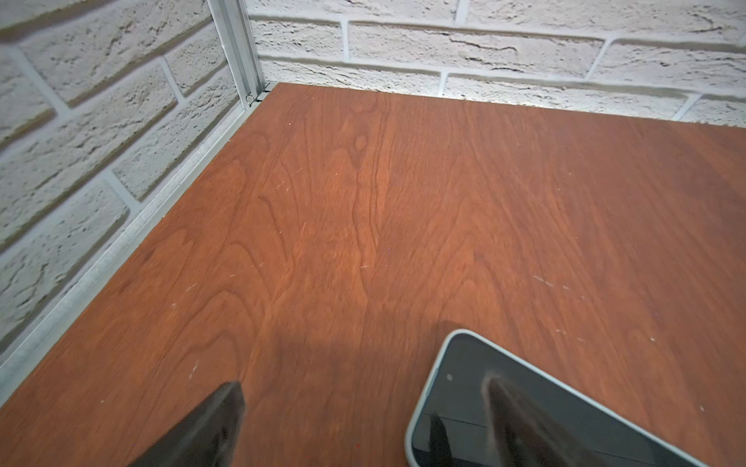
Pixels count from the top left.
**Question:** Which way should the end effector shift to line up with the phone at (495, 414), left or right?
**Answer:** right

